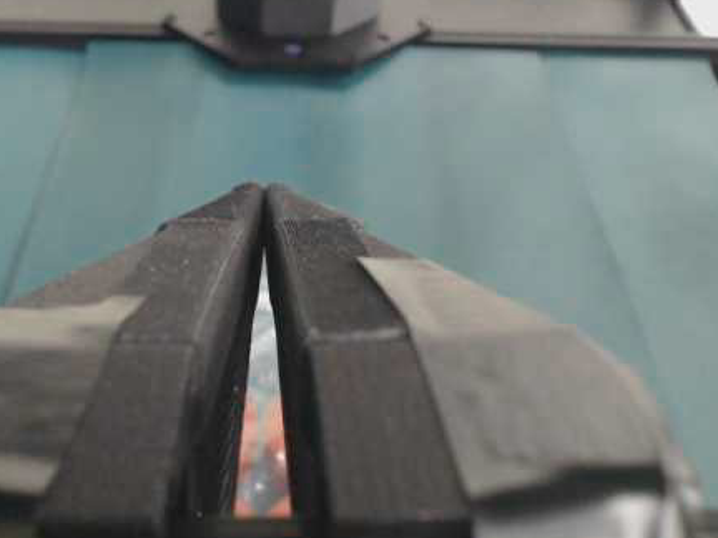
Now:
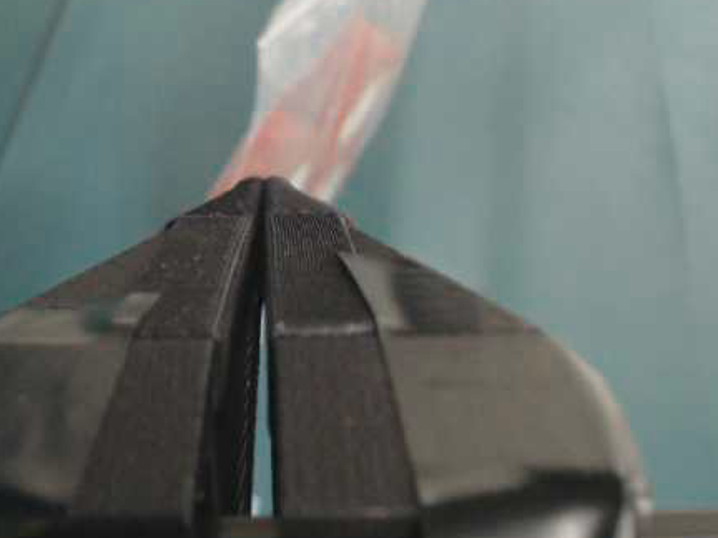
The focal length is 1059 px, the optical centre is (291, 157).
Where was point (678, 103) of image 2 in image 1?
[608, 211]
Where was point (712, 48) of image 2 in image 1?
[630, 161]
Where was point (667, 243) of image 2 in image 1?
[622, 327]
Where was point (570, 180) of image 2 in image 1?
[519, 290]
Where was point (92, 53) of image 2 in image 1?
[55, 264]
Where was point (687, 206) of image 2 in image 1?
[635, 294]
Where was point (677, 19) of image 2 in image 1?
[592, 143]
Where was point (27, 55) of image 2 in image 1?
out of view
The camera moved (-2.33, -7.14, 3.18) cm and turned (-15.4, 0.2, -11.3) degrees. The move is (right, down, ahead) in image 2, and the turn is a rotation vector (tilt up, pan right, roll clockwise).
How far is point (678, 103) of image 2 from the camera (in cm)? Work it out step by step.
Match in image 1: (608, 211)
Lens distortion: small
Without the rotation = (608, 211) rotated by (15.4, -0.2, 11.3) degrees = (620, -13)
Parallax in y = -13 − 103 = -116 px
Pixels from centre = -13 − 157 = -170 px
Depth = (focal length × move down − pixels from centre × move ahead) ÷ parallax = (1059 × (-7.14) − (-170) × 3.18) ÷ (-116) = (-7561.26 − (-540.6)) ÷ (-116) = -7020.66 ÷ (-116) = 60.5 cm
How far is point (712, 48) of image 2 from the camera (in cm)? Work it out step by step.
Match in image 1: (630, 161)
Lens distortion: small
Without the rotation = (630, 161) rotated by (15.4, -0.2, 11.3) degrees = (656, -59)
Parallax in y = -59 − 48 = -107 px
Pixels from centre = -59 − 157 = -216 px
Depth = (focal length × move down − pixels from centre × move ahead) ÷ parallax = (1059 × (-7.14) − (-216) × 3.18) ÷ (-107) = (-7561.26 − (-686.88)) ÷ (-107) = -6874.38 ÷ (-107) = 64.2 cm
